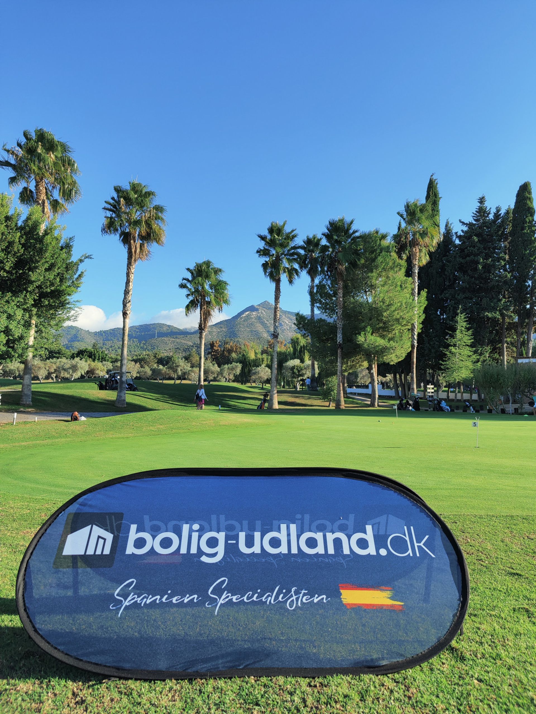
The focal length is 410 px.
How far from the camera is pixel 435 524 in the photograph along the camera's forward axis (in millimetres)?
2672

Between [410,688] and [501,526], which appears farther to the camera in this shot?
[501,526]

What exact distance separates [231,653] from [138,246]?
28.4m

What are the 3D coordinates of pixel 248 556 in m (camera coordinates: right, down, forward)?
(-0.12, 1.25, 2.60)

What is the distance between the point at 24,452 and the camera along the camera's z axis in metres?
11.5

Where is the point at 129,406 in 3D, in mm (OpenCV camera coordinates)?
(-10355, 3674, 30938)

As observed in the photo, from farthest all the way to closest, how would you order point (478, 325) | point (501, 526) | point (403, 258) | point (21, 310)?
point (478, 325)
point (403, 258)
point (21, 310)
point (501, 526)

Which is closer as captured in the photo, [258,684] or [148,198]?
[258,684]

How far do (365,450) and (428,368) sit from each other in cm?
4979

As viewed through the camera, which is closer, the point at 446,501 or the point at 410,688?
the point at 410,688

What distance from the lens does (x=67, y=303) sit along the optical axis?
81.9 feet

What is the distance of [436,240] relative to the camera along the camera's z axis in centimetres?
4075

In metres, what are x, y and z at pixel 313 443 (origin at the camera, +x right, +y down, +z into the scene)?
(1.39, 2.66, 12.70)

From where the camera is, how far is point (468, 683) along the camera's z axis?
2381 millimetres

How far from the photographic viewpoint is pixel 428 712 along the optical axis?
2.18m

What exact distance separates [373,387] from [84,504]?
40120 millimetres

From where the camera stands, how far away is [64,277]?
78.4ft

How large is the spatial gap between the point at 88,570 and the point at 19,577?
40 centimetres

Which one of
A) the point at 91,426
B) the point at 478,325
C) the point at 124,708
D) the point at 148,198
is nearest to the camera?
the point at 124,708

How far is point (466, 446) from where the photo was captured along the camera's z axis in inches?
490

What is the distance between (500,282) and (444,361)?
11.3 metres

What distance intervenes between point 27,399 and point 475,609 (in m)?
28.1

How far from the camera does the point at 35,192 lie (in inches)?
976
